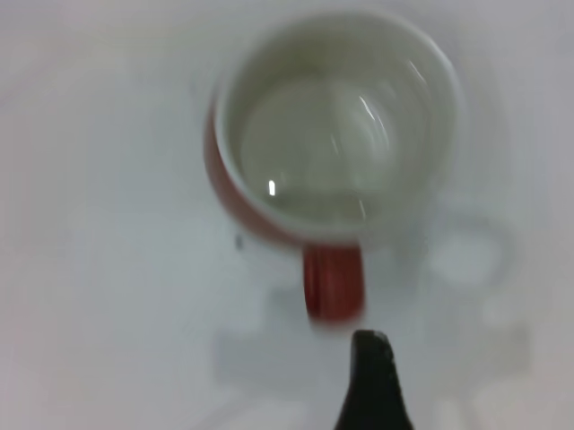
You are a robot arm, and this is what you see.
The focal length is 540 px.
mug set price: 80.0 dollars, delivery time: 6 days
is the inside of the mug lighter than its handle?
yes, it is
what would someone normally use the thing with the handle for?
it's normally used for drinking things like coffee or tea.
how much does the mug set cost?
80.0 dollars
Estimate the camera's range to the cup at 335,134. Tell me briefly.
The depth of the cup at 335,134 is 25.9 centimeters.
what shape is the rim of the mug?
round
